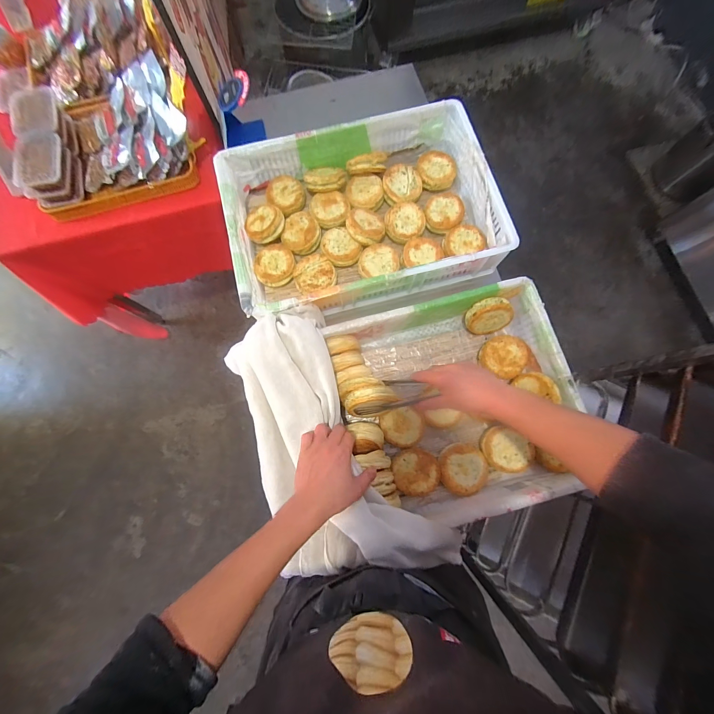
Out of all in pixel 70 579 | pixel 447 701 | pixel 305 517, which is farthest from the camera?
pixel 70 579

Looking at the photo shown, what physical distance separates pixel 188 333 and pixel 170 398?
343mm

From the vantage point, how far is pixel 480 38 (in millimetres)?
1903

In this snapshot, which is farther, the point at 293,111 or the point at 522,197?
the point at 522,197

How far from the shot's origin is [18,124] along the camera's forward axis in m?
0.812

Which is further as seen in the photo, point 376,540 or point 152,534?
point 152,534

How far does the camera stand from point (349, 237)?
2.400ft

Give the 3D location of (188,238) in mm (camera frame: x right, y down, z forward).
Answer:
(-614, -431, 1092)

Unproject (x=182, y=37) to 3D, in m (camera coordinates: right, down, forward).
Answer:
(-0.415, -0.758, 0.713)

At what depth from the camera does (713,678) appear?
200mm

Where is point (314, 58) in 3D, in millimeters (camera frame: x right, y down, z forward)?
(-209, -1462, 1472)

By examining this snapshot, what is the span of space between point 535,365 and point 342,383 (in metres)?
0.424

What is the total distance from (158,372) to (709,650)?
186.2 centimetres

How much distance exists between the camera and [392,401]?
557 mm

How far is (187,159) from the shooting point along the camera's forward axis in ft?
2.887

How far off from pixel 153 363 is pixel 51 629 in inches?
47.09

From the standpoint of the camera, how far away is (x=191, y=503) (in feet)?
4.615

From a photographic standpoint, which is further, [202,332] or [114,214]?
[202,332]

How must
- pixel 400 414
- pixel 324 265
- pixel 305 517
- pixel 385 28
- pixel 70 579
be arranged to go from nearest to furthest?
1. pixel 305 517
2. pixel 400 414
3. pixel 324 265
4. pixel 70 579
5. pixel 385 28

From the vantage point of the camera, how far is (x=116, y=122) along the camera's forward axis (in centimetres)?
88.6

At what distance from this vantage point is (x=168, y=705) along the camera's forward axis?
27.2 centimetres

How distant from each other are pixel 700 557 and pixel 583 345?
140.1cm

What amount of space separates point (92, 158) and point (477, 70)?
2261mm
